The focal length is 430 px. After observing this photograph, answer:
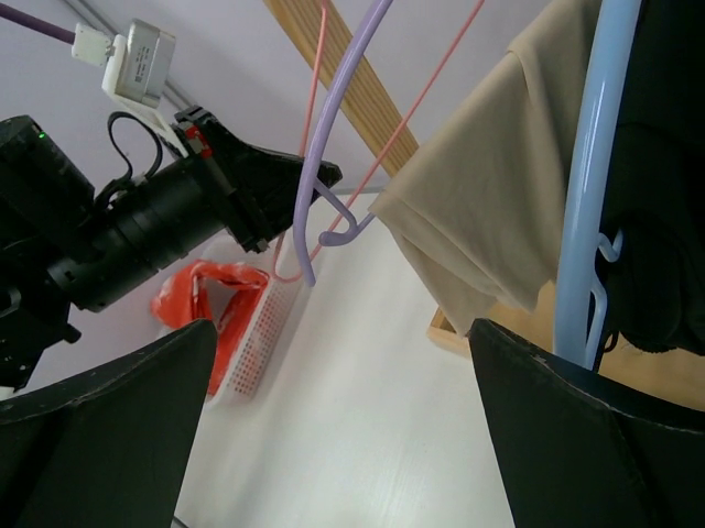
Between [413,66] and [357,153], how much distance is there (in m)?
0.26

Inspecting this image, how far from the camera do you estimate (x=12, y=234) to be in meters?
0.24

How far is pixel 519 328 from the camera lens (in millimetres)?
593

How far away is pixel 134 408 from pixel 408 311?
638mm

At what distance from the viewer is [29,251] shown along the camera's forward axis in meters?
0.26

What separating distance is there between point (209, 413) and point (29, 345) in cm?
61.8

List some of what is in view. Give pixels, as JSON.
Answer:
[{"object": "pink wire", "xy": [313, 92]}, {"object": "lilac hanger", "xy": [321, 132]}]

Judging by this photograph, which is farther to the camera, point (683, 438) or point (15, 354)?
point (15, 354)

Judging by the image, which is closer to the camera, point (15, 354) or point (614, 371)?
point (15, 354)

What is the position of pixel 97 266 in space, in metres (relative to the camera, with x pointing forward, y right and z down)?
(0.270, -0.161, -0.001)

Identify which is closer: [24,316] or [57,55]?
[24,316]

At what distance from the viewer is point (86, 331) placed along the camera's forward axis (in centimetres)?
80.3

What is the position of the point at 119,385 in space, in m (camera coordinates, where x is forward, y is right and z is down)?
(0.087, -0.048, 0.024)

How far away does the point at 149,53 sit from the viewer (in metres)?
0.24

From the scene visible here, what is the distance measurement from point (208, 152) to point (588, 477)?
10.15 inches

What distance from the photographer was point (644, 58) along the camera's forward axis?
0.729 feet

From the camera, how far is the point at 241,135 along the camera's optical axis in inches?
38.22

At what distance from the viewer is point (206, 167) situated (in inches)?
10.67
